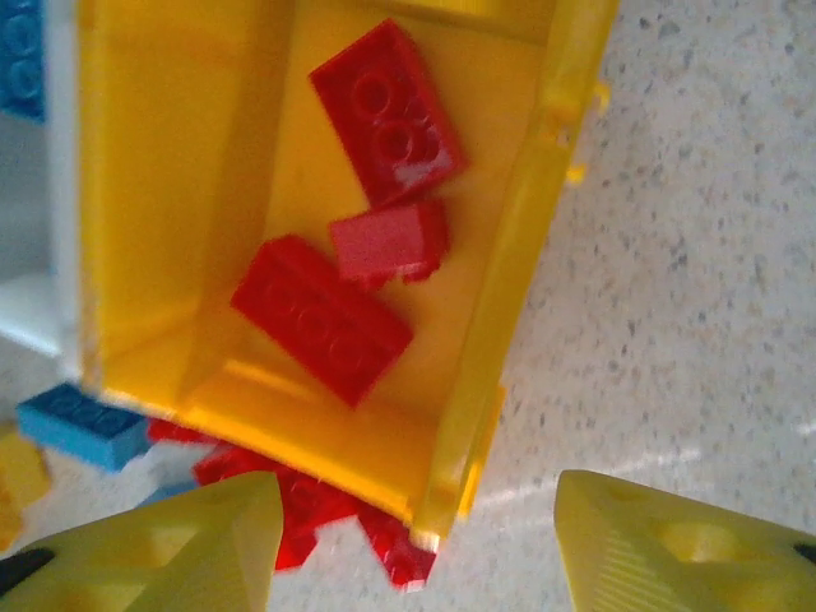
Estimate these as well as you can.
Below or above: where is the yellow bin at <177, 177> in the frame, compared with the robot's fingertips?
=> above
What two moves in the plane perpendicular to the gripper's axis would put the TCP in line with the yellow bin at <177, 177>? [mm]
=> left 73 mm; up 41 mm
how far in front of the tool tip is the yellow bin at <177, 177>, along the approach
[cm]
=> 8.7 cm
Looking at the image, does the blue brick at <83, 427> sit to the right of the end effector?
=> no
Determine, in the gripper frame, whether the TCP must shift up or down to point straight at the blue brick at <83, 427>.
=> down
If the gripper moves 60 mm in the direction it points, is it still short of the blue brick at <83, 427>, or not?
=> yes
